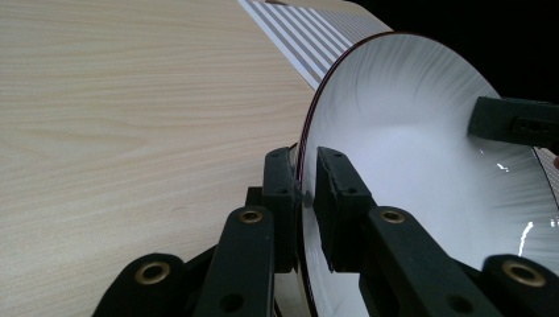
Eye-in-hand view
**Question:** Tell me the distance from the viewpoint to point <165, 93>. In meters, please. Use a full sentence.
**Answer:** Point <165, 93> has a depth from the camera of 0.239 meters.

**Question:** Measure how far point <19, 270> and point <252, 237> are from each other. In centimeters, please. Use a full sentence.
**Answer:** The straight-line distance between point <19, 270> and point <252, 237> is 13.4 centimeters.

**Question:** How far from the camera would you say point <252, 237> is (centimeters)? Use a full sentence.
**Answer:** From the lens, point <252, 237> is about 6.4 centimeters away.

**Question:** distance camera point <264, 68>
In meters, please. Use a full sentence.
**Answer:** In camera coordinates, point <264, 68> has a depth of 0.314 meters.

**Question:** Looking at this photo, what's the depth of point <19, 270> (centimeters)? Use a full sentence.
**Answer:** Along the camera's viewing axis, point <19, 270> is 12.9 centimeters out.

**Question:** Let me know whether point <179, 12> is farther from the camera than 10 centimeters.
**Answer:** yep

